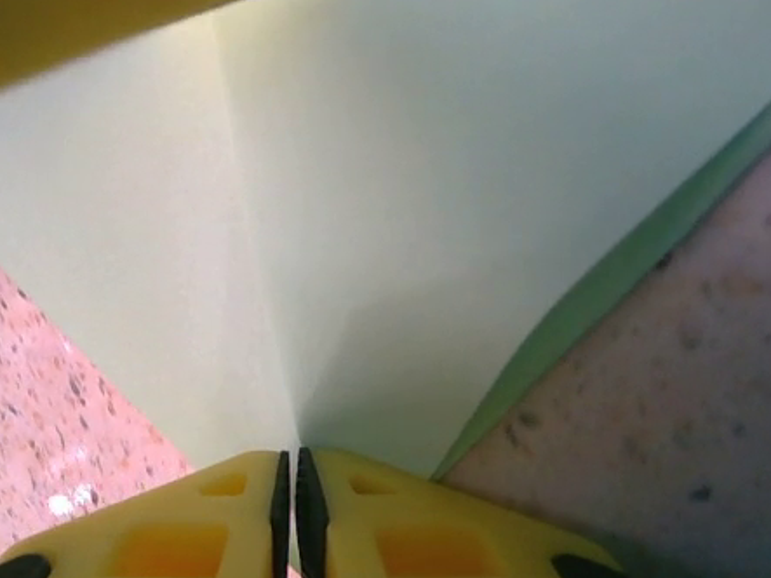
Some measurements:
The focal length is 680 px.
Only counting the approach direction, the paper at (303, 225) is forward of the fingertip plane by 9 mm.
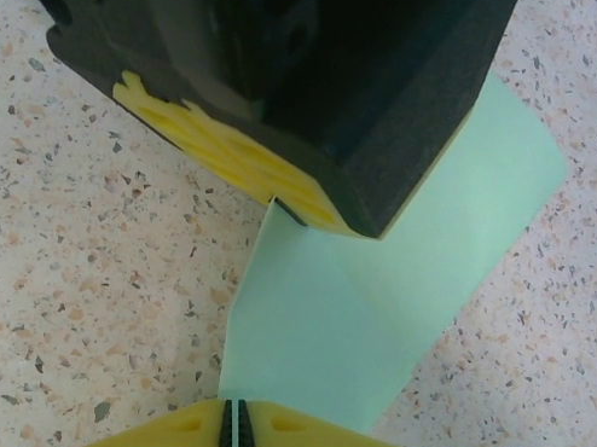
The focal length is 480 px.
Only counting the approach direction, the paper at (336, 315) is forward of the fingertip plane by 46 mm.
